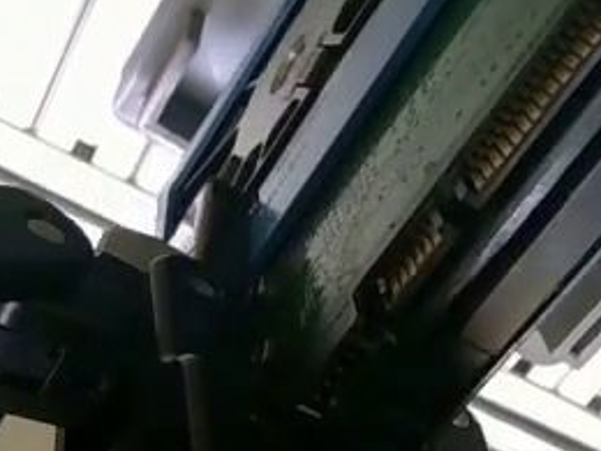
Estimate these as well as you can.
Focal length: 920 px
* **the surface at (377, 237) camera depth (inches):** 5
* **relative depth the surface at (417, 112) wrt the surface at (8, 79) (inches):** -8
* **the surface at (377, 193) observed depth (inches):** 5
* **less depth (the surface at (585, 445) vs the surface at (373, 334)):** surface at (373, 334)
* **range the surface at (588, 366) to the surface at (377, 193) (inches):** 11
